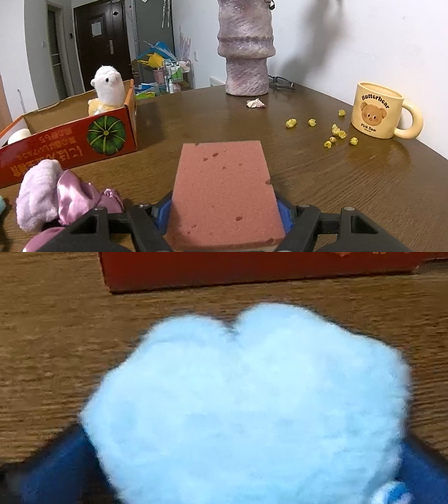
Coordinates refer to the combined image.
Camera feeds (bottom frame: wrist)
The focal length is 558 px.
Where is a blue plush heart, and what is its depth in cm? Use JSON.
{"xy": [247, 436], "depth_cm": 12.2}
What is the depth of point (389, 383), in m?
0.14
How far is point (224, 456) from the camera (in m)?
0.12
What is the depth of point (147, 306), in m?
0.21
